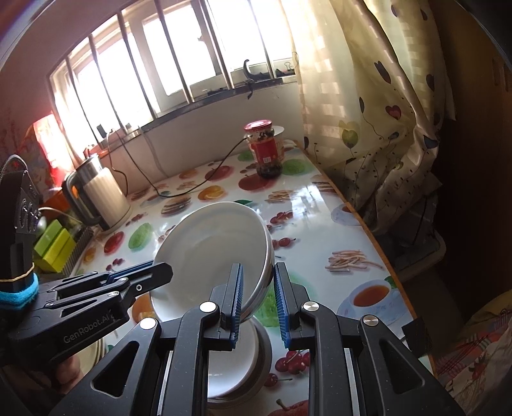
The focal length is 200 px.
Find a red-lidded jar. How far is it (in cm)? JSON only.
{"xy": [264, 146], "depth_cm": 42.6}
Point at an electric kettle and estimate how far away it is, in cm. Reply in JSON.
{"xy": [100, 203], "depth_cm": 45.0}
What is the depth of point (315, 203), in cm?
36.2
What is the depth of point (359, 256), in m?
0.251
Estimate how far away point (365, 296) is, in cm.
20.6
